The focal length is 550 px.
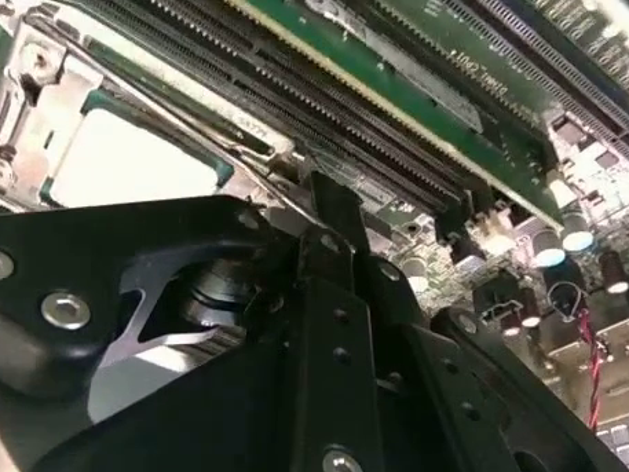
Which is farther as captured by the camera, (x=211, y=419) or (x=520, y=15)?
(x=520, y=15)

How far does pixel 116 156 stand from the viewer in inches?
5.77

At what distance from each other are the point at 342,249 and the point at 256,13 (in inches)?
2.16

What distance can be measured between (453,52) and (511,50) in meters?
0.015

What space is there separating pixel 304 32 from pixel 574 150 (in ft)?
0.291

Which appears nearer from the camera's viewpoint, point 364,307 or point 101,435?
point 101,435

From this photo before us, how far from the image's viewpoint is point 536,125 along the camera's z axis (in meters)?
0.143

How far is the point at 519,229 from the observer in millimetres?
144

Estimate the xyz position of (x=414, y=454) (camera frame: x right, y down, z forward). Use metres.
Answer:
(0.015, 0.032, 0.081)

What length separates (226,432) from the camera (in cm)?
7.1

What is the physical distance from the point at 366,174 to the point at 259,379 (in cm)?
8.5

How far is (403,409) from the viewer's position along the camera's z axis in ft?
0.297

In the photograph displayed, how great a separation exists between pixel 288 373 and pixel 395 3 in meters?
0.084

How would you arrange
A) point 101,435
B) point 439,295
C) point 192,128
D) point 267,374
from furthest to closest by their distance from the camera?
point 439,295
point 192,128
point 267,374
point 101,435

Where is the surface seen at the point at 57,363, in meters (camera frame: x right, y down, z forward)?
(-0.033, 0.016, 0.067)

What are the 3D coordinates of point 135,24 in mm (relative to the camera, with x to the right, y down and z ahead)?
(-42, -49, 124)

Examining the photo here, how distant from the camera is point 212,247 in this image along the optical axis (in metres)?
0.102

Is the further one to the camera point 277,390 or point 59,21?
point 59,21

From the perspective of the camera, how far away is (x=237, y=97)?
13.8cm

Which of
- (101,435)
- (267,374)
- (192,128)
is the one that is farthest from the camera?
(192,128)

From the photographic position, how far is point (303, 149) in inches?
5.91

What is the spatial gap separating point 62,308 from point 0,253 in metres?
0.013

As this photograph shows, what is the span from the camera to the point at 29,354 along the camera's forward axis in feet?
0.218
